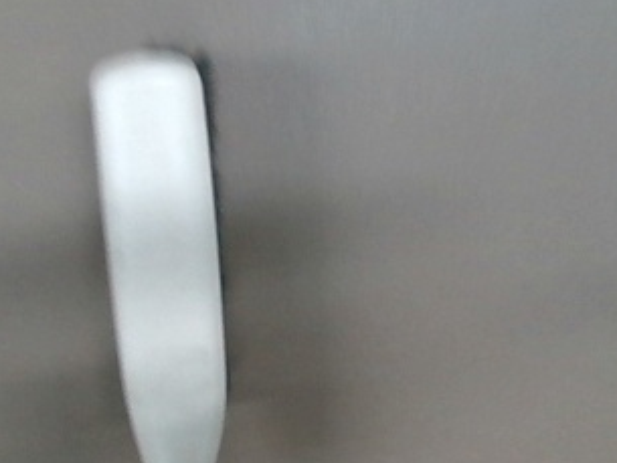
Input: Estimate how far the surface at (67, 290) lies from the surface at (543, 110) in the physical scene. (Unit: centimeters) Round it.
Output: 20 cm
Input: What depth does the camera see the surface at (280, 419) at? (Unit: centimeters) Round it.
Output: 33 cm
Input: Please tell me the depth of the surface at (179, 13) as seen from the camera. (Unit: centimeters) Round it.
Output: 29 cm
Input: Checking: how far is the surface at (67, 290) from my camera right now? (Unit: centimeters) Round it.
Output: 32 cm
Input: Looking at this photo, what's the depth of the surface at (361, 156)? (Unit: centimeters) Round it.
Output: 30 cm
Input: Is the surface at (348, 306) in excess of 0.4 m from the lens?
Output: no
